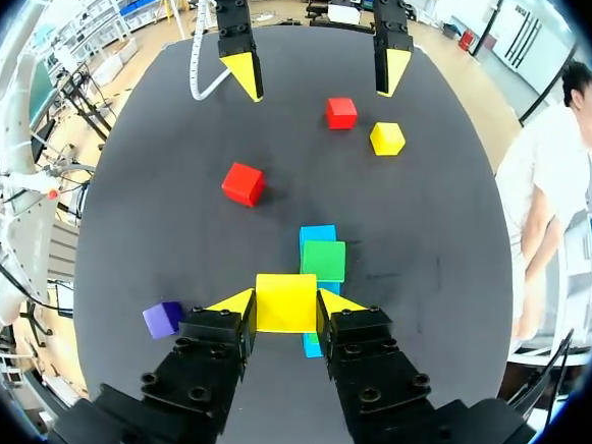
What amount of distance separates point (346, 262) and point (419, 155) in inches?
7.08

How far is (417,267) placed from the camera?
20.7cm

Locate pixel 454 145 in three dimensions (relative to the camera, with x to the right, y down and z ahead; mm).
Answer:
(256, -120, 260)

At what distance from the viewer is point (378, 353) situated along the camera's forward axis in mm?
59

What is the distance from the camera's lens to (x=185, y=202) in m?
0.220

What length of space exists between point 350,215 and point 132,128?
13.91 inches

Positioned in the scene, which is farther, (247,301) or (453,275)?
(453,275)

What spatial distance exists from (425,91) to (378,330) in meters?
0.421

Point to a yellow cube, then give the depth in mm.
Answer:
(285,300), 100 mm

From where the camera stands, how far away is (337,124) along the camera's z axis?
9.66 inches

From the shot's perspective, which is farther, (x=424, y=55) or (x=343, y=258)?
(x=424, y=55)

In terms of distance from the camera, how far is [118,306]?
180 mm

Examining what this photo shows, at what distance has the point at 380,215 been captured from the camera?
8.78 inches

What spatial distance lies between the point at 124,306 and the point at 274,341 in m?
0.182

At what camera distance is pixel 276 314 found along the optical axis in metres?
0.097

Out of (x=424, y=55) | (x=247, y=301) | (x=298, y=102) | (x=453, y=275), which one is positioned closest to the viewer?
(x=247, y=301)

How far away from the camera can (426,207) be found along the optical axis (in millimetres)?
228

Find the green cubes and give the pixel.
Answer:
[323, 261]

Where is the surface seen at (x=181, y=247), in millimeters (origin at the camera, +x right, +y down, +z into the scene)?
(-121, 29, 205)
